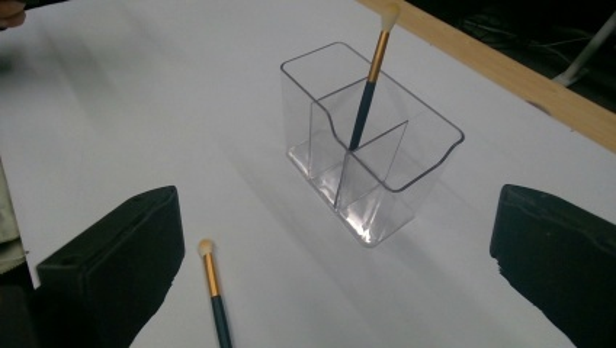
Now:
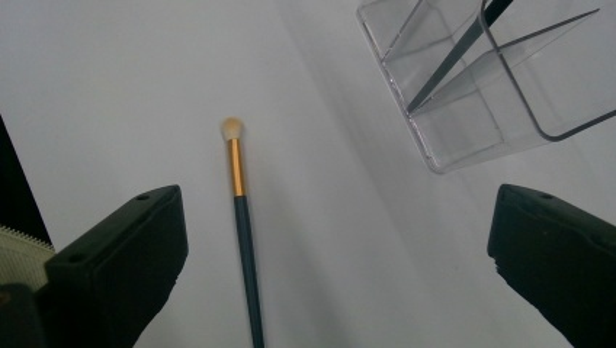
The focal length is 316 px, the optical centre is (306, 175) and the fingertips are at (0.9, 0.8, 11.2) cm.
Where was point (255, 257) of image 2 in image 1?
out of view
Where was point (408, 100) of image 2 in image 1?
[333, 200]
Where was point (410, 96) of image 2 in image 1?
[333, 198]
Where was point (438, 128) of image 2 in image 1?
[361, 215]
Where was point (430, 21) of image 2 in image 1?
[328, 145]
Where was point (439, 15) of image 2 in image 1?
[331, 140]
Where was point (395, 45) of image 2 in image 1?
[312, 167]
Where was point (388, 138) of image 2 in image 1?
[326, 230]
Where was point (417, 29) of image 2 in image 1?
[323, 154]
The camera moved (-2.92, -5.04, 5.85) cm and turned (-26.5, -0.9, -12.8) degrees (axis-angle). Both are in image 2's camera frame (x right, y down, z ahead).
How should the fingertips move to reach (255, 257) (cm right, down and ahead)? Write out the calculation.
In image 1: out of view, so can't triangulate
Estimated depth: about 18.5 cm
Right of the camera = (x - centre x) * depth / focal length = (255 - 306) * 18.5 / 316 = -3.0 cm
Down from the camera = (y - centre y) * depth / focal length = (257 - 175) * 18.5 / 316 = 4.8 cm
Offset = (right, down, depth) - fingertips = (-3.0, 4.8, 18.5) - (0.9, 0.8, 11.2) = (-3.9, 4.0, 7.3) cm
Would closing now pinch that exact spot? no
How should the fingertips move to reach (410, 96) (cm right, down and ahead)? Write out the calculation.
In image 1: (333, 198)
Lens distortion: small
Without the rotation = (333, 198) rotated by (26.5, 0.9, 12.8) degrees = (351, 53)
Parallax in x = 351 - 410 = -59 px
Pixels from centre = 351 - 306 = 45 px
Depth = (focal length * move right - pixels from centre * move ahead) / parallax = (316 * (-2.92) - 45 * 5.85) / (-59) = (-922.72 - 263.25) / (-59) = -1185.97 / (-59) = 20.1 cm
Right of the camera = (x - centre x) * depth / focal length = (410 - 306) * 20.1 / 316 = 6.6 cm
Down from the camera = (y - centre y) * depth / focal length = (96 - 175) * 20.1 / 316 = -5.0 cm
Offset = (right, down, depth) - fingertips = (6.6, -5.0, 20.1) - (0.9, 0.8, 11.2) = (5.7, -5.8, 8.9) cm
Would closing now pinch that exact spot? no
